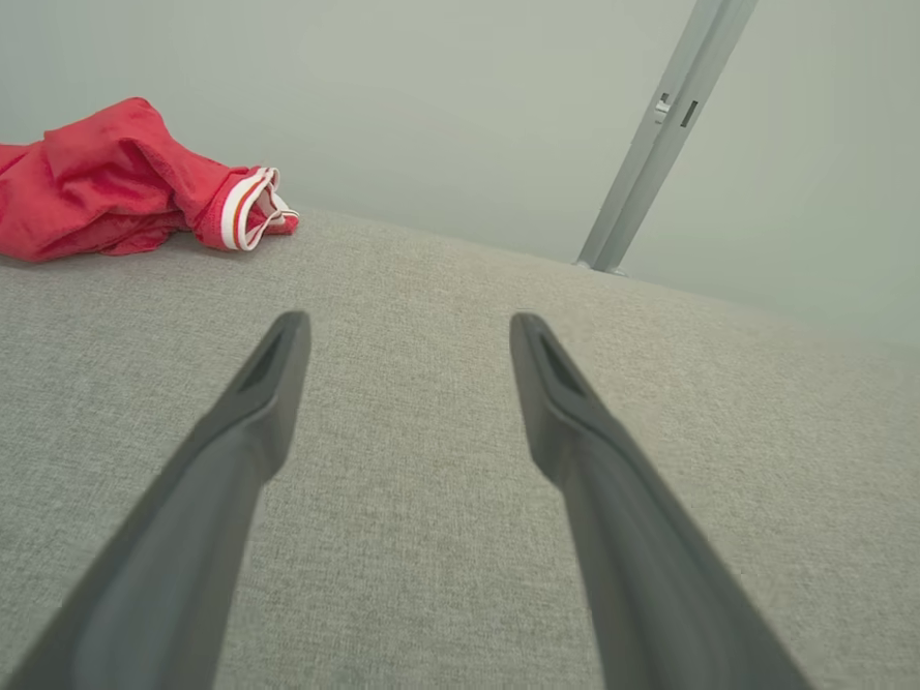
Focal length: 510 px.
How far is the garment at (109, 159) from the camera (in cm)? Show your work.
Physical size: about 9.0 cm
Opposite edges: (107, 107), (115, 254)
Apparent size = sqrt((115 - 107)^2 + (254 - 107)^2) = 147 px
Depth = focal length * physical size / apparent size = 510 * 9.0 / 147 = 31.2 cm
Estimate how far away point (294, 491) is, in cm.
21.1
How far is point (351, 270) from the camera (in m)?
0.360
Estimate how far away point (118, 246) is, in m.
0.323
